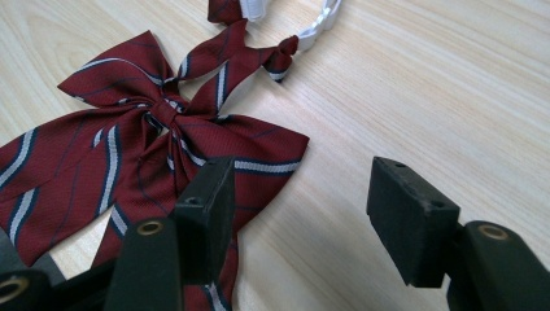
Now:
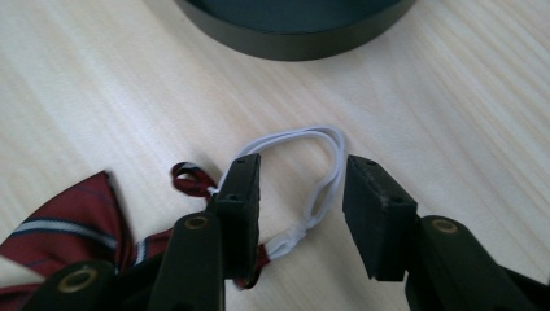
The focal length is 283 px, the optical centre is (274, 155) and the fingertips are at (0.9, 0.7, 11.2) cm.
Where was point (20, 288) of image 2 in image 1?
[75, 116]
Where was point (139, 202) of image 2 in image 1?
[179, 50]
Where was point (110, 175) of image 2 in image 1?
[154, 37]
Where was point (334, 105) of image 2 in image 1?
out of view
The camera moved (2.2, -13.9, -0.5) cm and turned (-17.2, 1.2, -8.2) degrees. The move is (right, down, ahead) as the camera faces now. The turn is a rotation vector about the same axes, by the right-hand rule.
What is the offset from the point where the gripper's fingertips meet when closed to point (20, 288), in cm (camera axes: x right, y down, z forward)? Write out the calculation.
In image 1: (75, 116)
Lens distortion: small
With the camera's turn undone = (75, 116) rotated by (17.2, -1.2, 8.2) degrees = (58, -12)
Shift in y = -12 - 288 = -300 px
Pixels from centre = -12 - 155 = -167 px
Depth = (focal length × move down - pixels from centre × move ahead) / shift = (283 × (-13.9) - (-167) × (-0.5)) / (-300) = (-3933.7 - 83.5) / (-300) = -4017.2 / (-300) = 13.4 cm
Right of the camera = (x - centre x) × depth / focal length = (20 - 274) × 13.4 / 283 = -12.0 cm
Down from the camera = (y - centre y) × depth / focal length = (288 - 155) × 13.4 / 283 = 6.3 cm
Offset = (right, down, depth) - fingertips = (-12.0, 6.3, 13.4) - (0.9, 0.7, 11.2) = (-12.9, 5.6, 2.2) cm
Between the fingers? no
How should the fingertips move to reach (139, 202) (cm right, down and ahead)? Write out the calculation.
In image 1: (179, 50)
Lens distortion: small
With the camera's turn undone = (179, 50) rotated by (17.2, -1.2, 8.2) degrees = (179, -81)
Shift in y = -81 - 202 = -283 px
Pixels from centre = -81 - 155 = -236 px
Depth = (focal length × move down - pixels from centre × move ahead) / shift = (283 × (-13.9) - (-236) × (-0.5)) / (-283) = (-3933.7 - 118) / (-283) = -4051.7 / (-283) = 14.3 cm
Right of the camera = (x - centre x) × depth / focal length = (139 - 274) × 14.3 / 283 = -6.8 cm
Down from the camera = (y - centre y) × depth / focal length = (202 - 155) × 14.3 / 283 = 2.4 cm
Offset = (right, down, depth) - fingertips = (-6.8, 2.4, 14.3) - (0.9, 0.7, 11.2) = (-7.7, 1.7, 3.1) cm
Between the fingers? no
